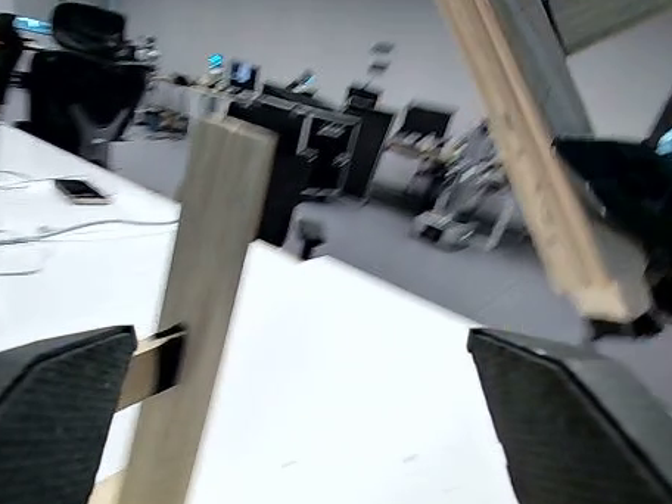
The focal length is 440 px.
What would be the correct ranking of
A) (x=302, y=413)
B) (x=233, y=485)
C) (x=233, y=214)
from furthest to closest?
(x=302, y=413) > (x=233, y=485) > (x=233, y=214)

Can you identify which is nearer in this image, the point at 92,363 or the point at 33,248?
the point at 92,363

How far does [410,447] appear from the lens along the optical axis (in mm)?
384

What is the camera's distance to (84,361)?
0.229ft

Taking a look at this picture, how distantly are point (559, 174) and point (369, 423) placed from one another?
0.865 ft

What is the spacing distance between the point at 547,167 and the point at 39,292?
1.623 feet

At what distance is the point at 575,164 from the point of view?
0.767 feet

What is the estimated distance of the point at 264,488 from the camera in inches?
11.54

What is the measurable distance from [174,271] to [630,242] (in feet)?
0.721

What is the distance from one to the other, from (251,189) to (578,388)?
0.487ft

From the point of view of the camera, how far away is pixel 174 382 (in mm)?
197

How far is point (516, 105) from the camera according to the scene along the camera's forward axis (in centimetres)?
24.8

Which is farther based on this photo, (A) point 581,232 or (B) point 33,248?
(B) point 33,248

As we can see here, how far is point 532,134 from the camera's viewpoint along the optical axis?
0.247 m

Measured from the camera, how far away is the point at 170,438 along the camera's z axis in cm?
19.7

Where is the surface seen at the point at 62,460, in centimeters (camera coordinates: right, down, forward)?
(-4.2, 3.2, 6.2)

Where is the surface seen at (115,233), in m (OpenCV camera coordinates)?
(-0.345, -0.029, 0.679)

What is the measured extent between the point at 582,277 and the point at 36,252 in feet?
1.966

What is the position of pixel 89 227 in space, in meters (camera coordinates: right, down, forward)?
(-0.386, -0.038, 0.677)

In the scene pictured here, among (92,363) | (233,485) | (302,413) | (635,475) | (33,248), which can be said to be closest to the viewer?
(635,475)

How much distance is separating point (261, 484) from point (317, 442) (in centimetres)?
6.9

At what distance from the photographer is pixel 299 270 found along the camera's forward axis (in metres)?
0.727
